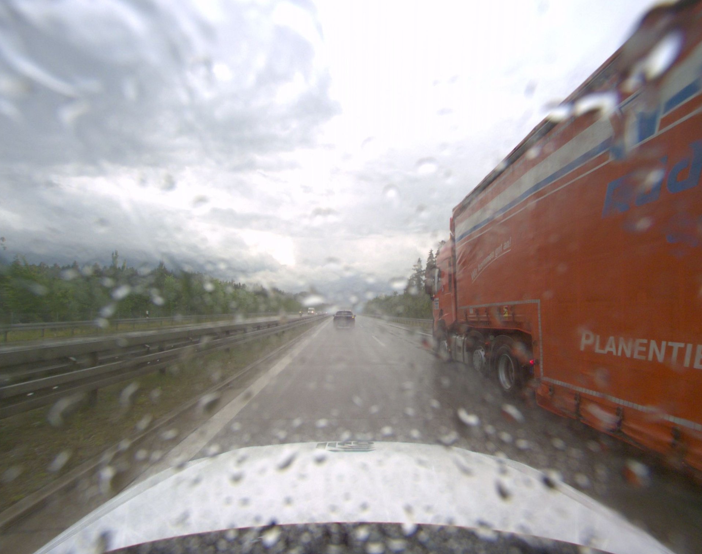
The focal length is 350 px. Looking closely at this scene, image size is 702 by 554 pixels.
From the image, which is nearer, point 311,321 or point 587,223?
point 587,223

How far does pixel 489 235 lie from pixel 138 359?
23.1 ft

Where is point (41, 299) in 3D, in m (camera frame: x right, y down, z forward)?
(-19.21, 1.42, 21.35)

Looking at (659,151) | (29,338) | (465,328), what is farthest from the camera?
(29,338)

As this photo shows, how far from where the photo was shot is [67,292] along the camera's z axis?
23.6 m

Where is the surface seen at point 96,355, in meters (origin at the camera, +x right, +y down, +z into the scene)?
(-3.86, 1.19, 5.14)

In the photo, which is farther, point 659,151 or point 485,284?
point 485,284

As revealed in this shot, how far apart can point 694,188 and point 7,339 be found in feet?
80.6

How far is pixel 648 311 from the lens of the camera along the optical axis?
3351 mm

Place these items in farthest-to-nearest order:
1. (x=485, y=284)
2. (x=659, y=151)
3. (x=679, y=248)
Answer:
(x=485, y=284), (x=659, y=151), (x=679, y=248)

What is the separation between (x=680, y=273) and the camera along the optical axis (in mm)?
3079

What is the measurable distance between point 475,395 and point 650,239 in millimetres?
3670

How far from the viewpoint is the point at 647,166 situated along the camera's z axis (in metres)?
3.42

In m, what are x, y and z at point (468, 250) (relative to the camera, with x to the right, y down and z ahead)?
(2.57, -0.52, 7.90)

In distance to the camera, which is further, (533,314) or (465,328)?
(465,328)

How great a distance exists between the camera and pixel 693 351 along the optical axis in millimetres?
2929

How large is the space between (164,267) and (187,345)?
3170 centimetres

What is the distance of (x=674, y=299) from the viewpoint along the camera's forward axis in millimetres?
3111

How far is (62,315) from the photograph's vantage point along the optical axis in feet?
75.5

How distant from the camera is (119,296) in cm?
2888

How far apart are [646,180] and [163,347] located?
7.84m

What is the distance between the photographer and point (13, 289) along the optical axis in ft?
69.3

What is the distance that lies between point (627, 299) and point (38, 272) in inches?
1124
